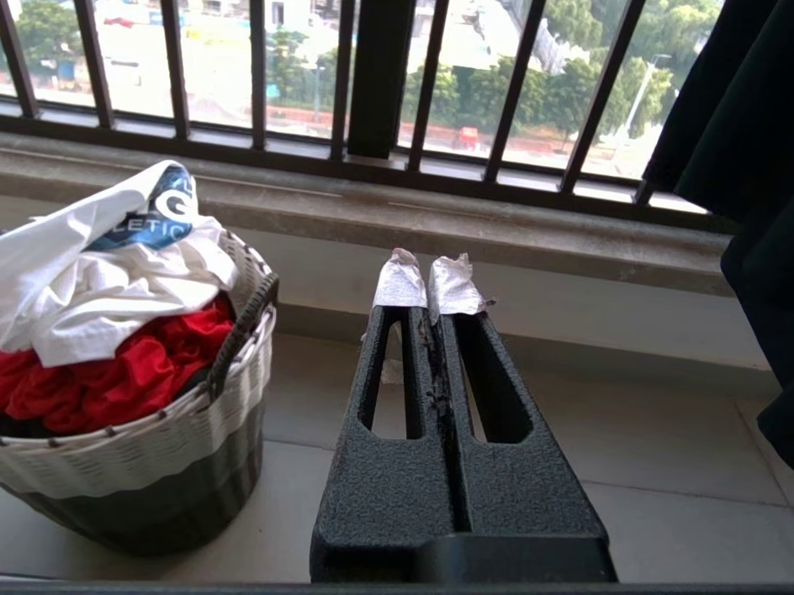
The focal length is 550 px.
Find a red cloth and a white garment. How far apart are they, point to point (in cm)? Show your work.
Red cloth: at (86, 396), depth ≈ 47.9 cm
White garment: at (44, 295), depth ≈ 47.0 cm
Difference in the image plane ≈ 9.4 cm
Depth difference = 47.9 - 47.0 = 0.9 cm
Straight-line distance = √(difference in the image plane² + depth difference²) = √(9.4² + 0.9²) = 9.4 cm
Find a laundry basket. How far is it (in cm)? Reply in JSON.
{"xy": [145, 482], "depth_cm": 54.0}
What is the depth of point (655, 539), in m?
0.78
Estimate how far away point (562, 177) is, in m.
0.96
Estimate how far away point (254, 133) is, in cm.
91.2
